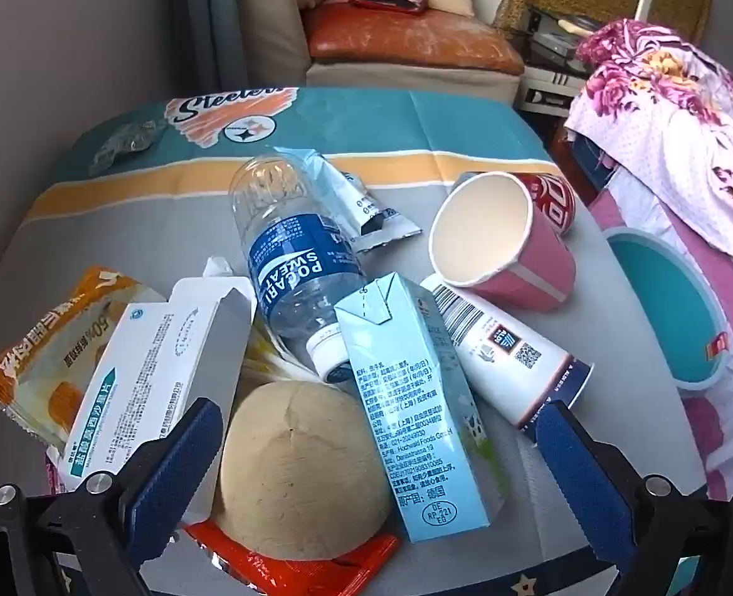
Give me the depth of the red cola can at column 551, row 197.
264mm.

Give me the depth of the Pocari Sweat bottle at column 293, row 260.
203mm.

Give me the depth of the white paper cup at column 506, row 354.
189mm.

Give me the depth of the light-blue milk carton at column 419, row 409.
156mm.

Give me the depth of pixel column 255, row 581.
138mm.

Give me the depth of the tan round husk at column 300, row 473.
141mm.

Say the depth of the cloth-covered table at column 411, row 187.
331mm.

What's the distance from my viewpoint to the white box at column 161, row 367?
157mm.

